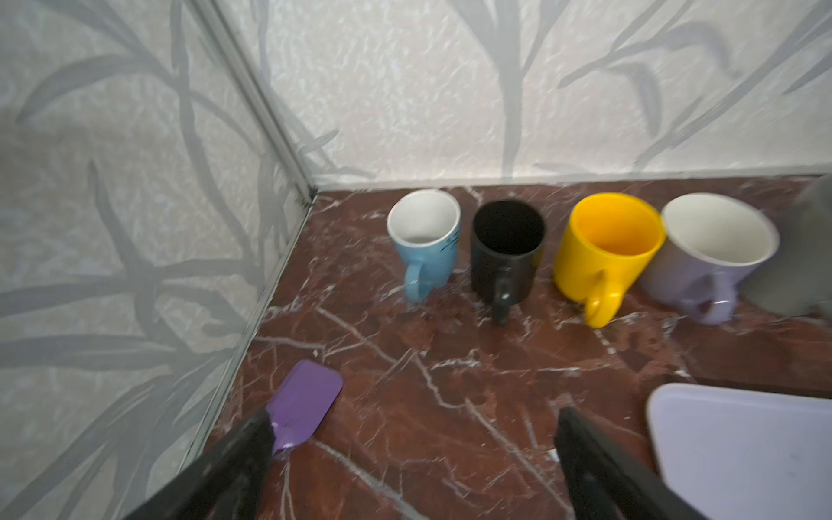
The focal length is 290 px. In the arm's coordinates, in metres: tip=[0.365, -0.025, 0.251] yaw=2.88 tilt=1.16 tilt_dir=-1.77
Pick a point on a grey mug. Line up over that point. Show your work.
Grey mug: at (723, 237)
Going straight down, the gripper lands at: (447, 484)
Offset right in the picture: about 0.307 m
Offset up in the picture: about 0.184 m
Picture right, in the arm's axes = (cos(yaw), sin(yaw)) = (cos(2.88), sin(2.88)) = (-0.966, 0.259)
Picture up, in the arm's axes = (-sin(yaw), cos(yaw)) = (-0.259, -0.966)
Move = offset right * picture right + offset up * picture up = 0.307 * (-0.966, 0.259) + 0.184 * (-0.259, -0.966) = (-0.344, -0.098) m
Goal = tip + move = (0.365, -0.025) + (-0.344, -0.098) = (0.021, -0.123) m
Length of the move = sqrt((-0.344)^2 + (-0.098)^2) = 0.358 m
Lined up before moving (within 0.02 m)? 0.358 >= 0.02, so no
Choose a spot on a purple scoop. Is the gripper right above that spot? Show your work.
Purple scoop: at (299, 405)
Going straight down, the gripper lands at: (447, 484)
Offset right in the picture: about -0.153 m
Offset up in the picture: about 0.067 m
Picture right, in the arm's axes = (cos(yaw), sin(yaw)) = (cos(2.88), sin(2.88)) = (-0.966, 0.259)
Picture up, in the arm's axes = (-sin(yaw), cos(yaw)) = (-0.259, -0.966)
Move = offset right * picture right + offset up * picture up = -0.153 * (-0.966, 0.259) + 0.067 * (-0.259, -0.966) = (0.130, -0.104) m
Goal = tip + move = (0.365, -0.025) + (0.130, -0.104) = (0.495, -0.129) m
Length of the move = sqrt(0.130^2 + (-0.104)^2) = 0.166 m
Lined up (within 0.02 m)? 0.166 >= 0.02, so no
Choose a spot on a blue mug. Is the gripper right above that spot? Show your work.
Blue mug: at (423, 219)
Going straight down, the gripper lands at: (447, 484)
Offset right in the picture: about -0.005 m
Offset up in the picture: about 0.243 m
Picture right, in the arm's axes = (cos(yaw), sin(yaw)) = (cos(2.88), sin(2.88)) = (-0.966, 0.259)
Picture up, in the arm's axes = (-sin(yaw), cos(yaw)) = (-0.259, -0.966)
Move = offset right * picture right + offset up * picture up = -0.005 * (-0.966, 0.259) + 0.243 * (-0.259, -0.966) = (-0.058, -0.236) m
Goal = tip + move = (0.365, -0.025) + (-0.058, -0.236) = (0.307, -0.261) m
Length of the move = sqrt((-0.058)^2 + (-0.236)^2) = 0.243 m
Lined up (within 0.02 m)? 0.243 >= 0.02, so no
